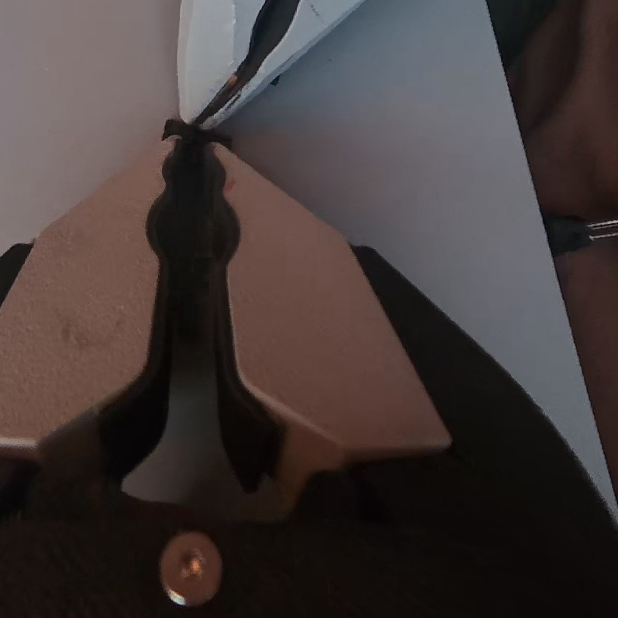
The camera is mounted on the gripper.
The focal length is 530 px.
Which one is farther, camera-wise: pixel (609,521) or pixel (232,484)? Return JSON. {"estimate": "pixel (232,484)"}
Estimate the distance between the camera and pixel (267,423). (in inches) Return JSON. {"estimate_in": 2.9}
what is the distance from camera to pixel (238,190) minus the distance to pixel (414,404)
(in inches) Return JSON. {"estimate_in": 1.2}
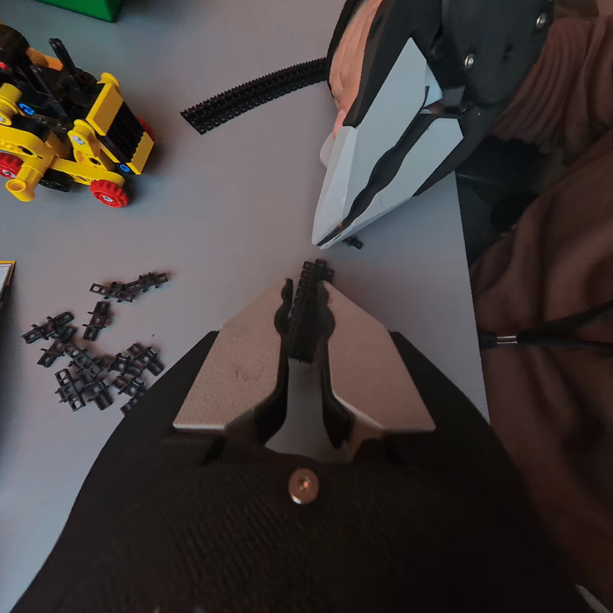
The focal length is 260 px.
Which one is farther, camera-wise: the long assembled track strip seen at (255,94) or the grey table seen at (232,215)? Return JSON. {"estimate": "long assembled track strip"}
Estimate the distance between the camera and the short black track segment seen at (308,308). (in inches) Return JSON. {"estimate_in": 6.5}
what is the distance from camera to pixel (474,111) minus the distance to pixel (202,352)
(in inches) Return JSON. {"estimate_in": 2.2}
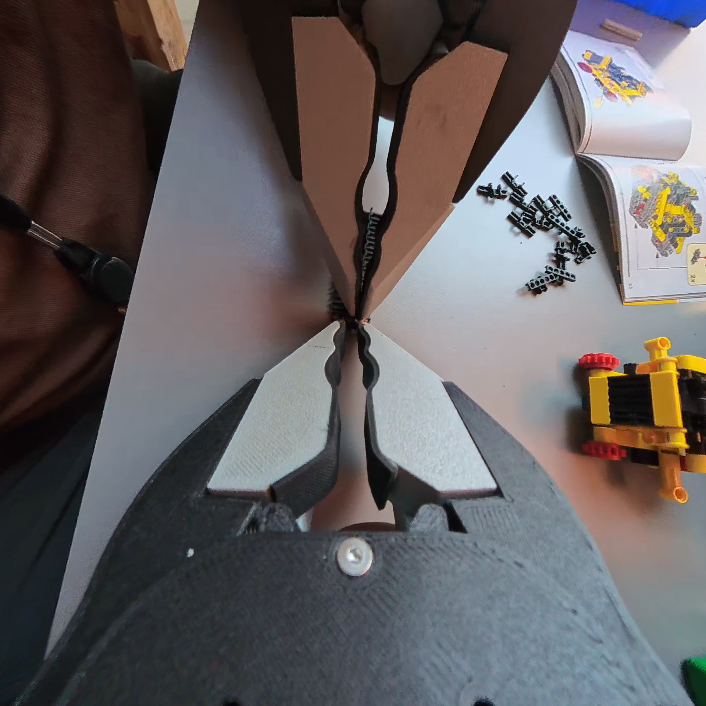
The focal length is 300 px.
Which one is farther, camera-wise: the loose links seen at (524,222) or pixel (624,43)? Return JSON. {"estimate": "pixel (624,43)"}
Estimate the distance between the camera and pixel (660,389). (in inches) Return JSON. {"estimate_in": 5.2}
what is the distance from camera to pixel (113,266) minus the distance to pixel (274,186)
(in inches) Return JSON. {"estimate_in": 1.0}
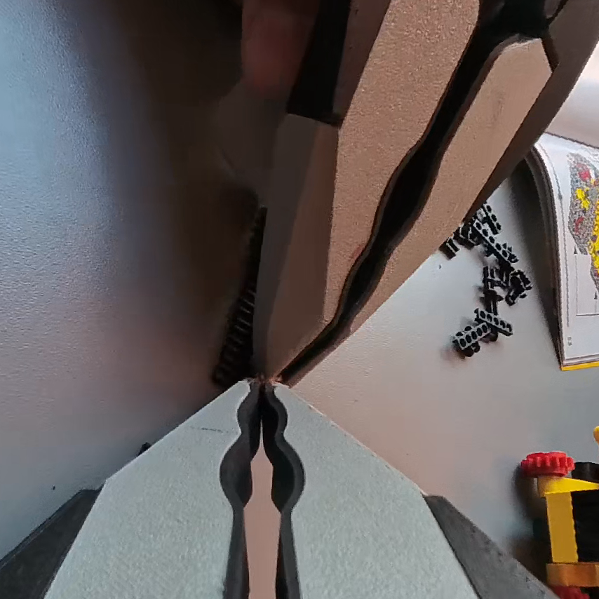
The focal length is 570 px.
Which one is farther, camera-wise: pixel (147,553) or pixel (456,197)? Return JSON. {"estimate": "pixel (456,197)"}
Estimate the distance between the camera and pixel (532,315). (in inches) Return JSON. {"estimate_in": 10.2}
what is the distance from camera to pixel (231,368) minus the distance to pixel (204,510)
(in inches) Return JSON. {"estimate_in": 2.7}
